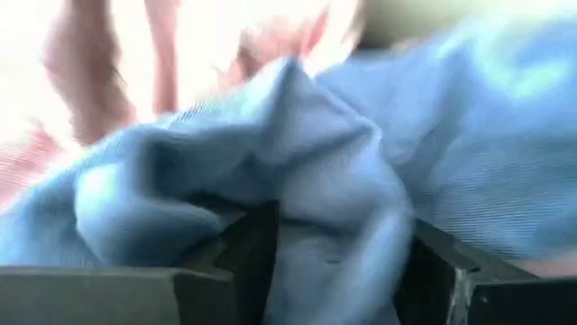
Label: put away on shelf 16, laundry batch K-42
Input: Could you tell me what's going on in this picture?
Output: A rumpled piece of blue fabric fills much of the view, with the dark jaws of a gripper around it at the bottom. Behind it are blurry pinkish and pale shapes that are hard to identify. The whole picture is quite blurred.
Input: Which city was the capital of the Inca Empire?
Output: Cusco
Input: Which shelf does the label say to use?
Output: Shelf 16
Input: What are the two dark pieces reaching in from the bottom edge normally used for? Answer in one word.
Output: Gripping
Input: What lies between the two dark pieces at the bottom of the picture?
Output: Crumpled blue fabric
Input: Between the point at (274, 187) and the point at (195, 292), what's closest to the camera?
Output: point at (195, 292)
